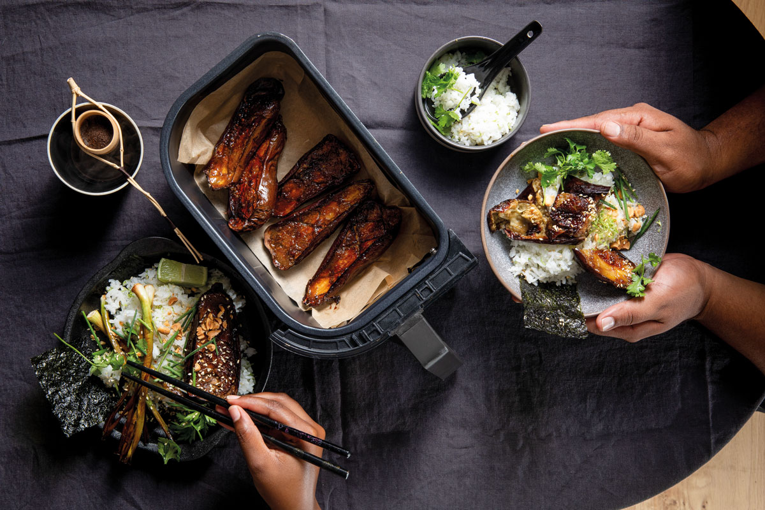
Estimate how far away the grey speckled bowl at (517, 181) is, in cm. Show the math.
Edges: (480, 221), (670, 221)
Physical size ≈ 19.2 cm
Size in the image = 670 − 480 = 190 px
Focal length ≈ 740 px
Depth = focal length × physical size ÷ size in the image = 740 × 19.2 ÷ 190 = 74.8 cm
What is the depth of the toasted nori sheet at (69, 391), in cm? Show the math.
Edges: (57, 347), (95, 425)
Physical size ≈ 8.7 cm
Size in the image = √((95 − 57)² + (425 − 347)²) = 87 px
Depth = focal length × physical size ÷ size in the image = 740 × 8.7 ÷ 87 = 74.0 cm
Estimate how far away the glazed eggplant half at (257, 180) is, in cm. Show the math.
Edges: (279, 115), (260, 226)
Physical size ≈ 11.6 cm
Size in the image = √((279 − 260)² + (226 − 115)²) = 113 px
Depth = focal length × physical size ÷ size in the image = 740 × 11.6 ÷ 113 = 76.0 cm
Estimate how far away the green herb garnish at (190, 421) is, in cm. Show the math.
Edges: (170, 424), (216, 424)
Physical size ≈ 4.7 cm
Size in the image = 216 − 170 = 46 px
Depth = focal length × physical size ÷ size in the image = 740 × 4.7 ÷ 46 = 75.6 cm
